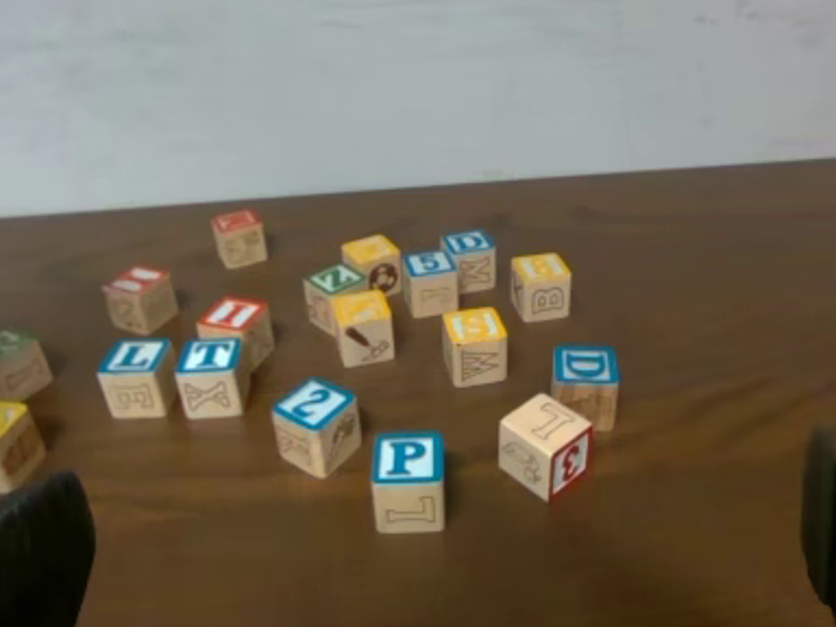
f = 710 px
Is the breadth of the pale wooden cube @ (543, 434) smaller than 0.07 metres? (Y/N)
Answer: Y.
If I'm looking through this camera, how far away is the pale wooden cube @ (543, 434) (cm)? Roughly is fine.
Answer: The pale wooden cube @ (543, 434) sits about 31 centimetres away.
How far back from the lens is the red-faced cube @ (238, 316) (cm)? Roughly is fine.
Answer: It's 40 centimetres away.
